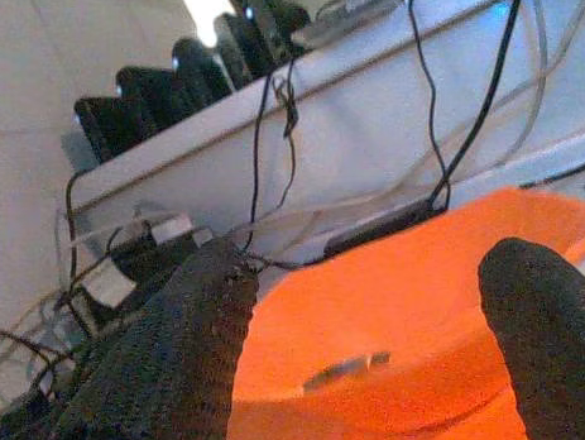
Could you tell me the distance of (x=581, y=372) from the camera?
6.6cm

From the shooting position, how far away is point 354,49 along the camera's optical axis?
554 millimetres

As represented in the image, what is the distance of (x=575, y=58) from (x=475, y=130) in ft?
0.433

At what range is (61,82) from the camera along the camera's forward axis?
0.850 m

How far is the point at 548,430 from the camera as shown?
0.073m

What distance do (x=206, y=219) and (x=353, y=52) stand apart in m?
0.292

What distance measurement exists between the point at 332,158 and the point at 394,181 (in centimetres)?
8.0

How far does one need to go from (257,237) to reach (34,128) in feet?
1.244

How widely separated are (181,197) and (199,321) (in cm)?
64.4

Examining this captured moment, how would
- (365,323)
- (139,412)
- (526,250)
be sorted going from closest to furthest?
1. (139,412)
2. (526,250)
3. (365,323)

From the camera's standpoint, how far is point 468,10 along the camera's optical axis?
51.0 cm

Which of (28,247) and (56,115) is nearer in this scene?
(28,247)

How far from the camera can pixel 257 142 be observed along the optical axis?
0.634 metres

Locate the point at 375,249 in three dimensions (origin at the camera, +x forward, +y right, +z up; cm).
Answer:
(33.1, 5.5, -2.0)

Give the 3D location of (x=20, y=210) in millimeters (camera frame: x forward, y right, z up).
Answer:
(697, -356, 12)

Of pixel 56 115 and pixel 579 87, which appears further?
pixel 56 115

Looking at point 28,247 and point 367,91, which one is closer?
point 367,91

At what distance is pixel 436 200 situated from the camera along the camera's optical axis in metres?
0.555

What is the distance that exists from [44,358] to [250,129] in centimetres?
37.0

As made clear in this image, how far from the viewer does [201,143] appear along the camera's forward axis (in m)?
0.653

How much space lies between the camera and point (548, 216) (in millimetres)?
236

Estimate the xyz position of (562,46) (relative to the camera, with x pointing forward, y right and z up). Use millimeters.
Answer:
(491, 269, 173)

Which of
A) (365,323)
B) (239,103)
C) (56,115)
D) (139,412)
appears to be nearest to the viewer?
(139,412)
